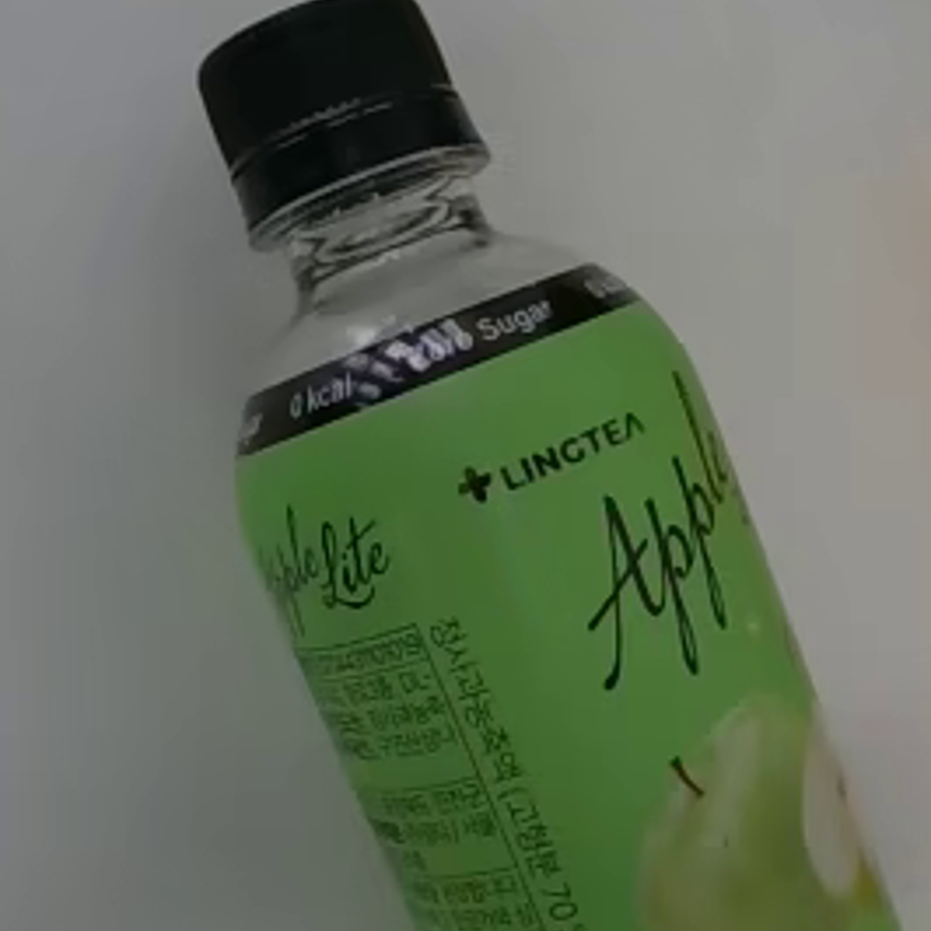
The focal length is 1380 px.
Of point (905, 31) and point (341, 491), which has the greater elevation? point (341, 491)
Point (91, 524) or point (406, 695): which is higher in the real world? point (406, 695)
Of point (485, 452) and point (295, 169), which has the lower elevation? point (295, 169)
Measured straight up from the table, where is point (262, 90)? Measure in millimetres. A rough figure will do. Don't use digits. forty millimetres
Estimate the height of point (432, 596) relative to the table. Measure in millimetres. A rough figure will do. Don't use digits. fifty-seven millimetres
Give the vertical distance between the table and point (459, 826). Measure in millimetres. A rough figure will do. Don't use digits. fifty-one millimetres
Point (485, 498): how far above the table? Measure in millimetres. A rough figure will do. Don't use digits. sixty-two millimetres
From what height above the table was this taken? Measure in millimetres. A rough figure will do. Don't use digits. two hundred six millimetres
